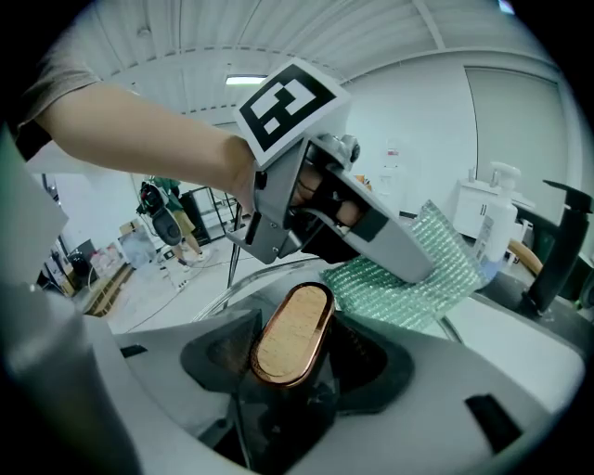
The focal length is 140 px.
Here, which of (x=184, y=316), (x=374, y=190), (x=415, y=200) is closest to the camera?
(x=184, y=316)

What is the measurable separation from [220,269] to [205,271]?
0.24 m

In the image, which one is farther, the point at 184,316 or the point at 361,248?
the point at 184,316

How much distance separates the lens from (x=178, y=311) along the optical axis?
1.08 meters

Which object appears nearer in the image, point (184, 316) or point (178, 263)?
point (184, 316)

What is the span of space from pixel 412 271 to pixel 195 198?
2910 mm

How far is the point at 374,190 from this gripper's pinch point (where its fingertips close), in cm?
302.7

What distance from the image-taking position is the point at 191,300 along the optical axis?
1218 mm

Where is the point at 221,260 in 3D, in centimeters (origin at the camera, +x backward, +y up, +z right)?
(-186.2, -26.5, -109.3)

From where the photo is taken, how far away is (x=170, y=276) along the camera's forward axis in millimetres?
1614

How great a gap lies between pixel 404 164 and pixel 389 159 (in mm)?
313

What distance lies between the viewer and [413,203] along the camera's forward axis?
1.93 meters

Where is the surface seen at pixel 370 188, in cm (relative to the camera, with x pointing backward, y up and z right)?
(-251.8, 107.0, 148.0)

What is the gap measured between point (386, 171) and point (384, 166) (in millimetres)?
115

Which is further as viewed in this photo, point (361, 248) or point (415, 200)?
point (415, 200)

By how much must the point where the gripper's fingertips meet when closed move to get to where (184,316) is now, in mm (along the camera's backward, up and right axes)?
(-918, -666, -1076)

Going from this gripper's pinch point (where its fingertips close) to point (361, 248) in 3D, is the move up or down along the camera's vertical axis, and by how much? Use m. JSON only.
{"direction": "up", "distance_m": 0.048}

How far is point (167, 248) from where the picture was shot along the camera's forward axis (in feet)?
6.74

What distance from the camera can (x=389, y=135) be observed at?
5.788ft

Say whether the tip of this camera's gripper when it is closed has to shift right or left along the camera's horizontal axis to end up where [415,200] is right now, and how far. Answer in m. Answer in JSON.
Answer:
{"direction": "right", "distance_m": 1.997}

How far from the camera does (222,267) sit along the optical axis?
5.550 ft

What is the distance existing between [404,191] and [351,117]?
1773 millimetres

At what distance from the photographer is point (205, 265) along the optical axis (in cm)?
178.0

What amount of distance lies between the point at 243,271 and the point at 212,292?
1.413 feet

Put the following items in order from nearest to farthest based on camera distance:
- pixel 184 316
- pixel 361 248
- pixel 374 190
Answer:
pixel 361 248
pixel 184 316
pixel 374 190

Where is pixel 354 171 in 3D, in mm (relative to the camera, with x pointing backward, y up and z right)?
(-2663, 1508, 1211)

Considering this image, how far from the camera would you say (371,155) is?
2.20 m
